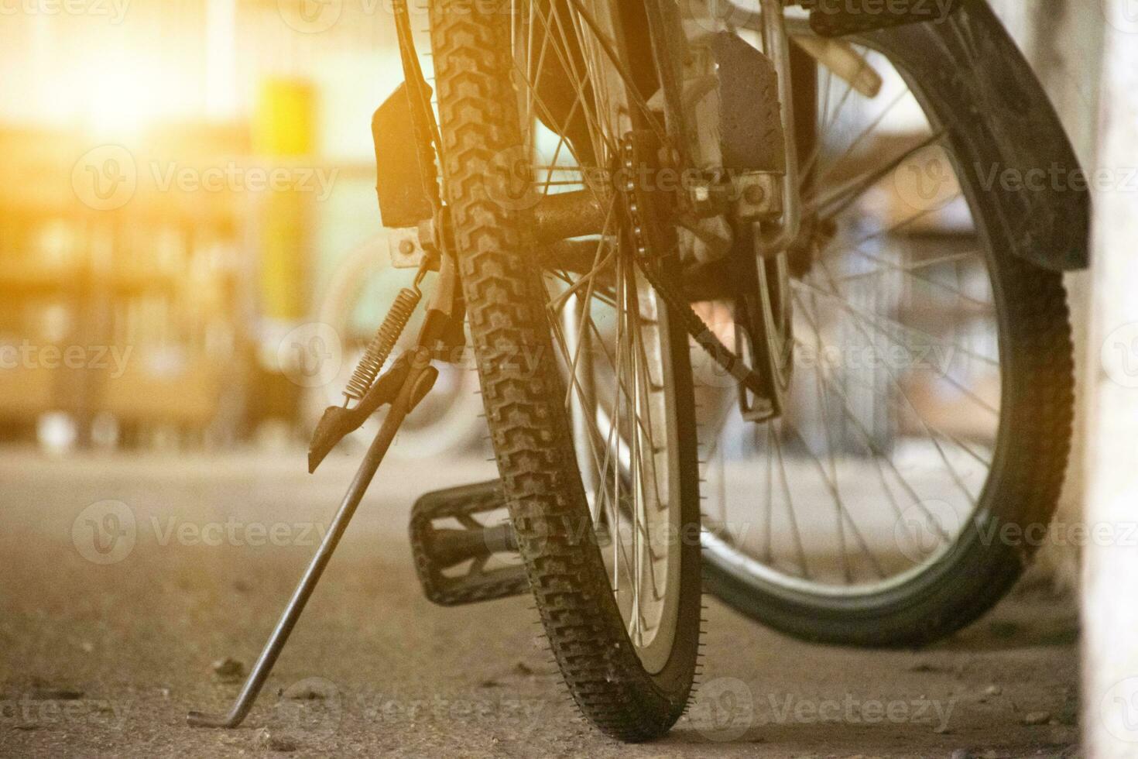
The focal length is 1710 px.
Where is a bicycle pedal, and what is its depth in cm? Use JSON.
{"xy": [465, 546], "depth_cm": 103.6}
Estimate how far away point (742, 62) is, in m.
0.975
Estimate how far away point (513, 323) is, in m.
0.893
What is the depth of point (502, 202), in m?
0.901
